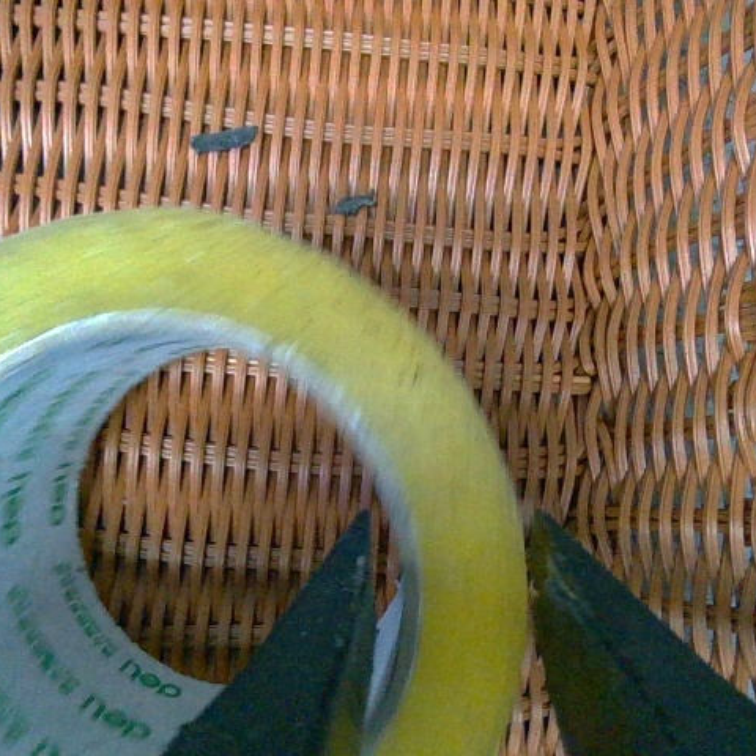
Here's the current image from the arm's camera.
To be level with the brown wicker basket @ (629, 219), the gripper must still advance 8.2cm.
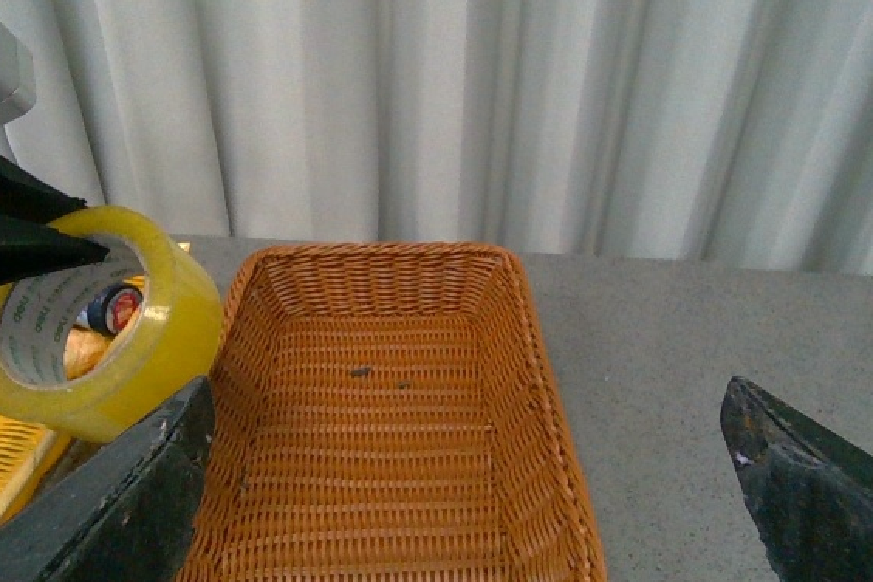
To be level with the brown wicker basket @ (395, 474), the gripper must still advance 20.6cm.
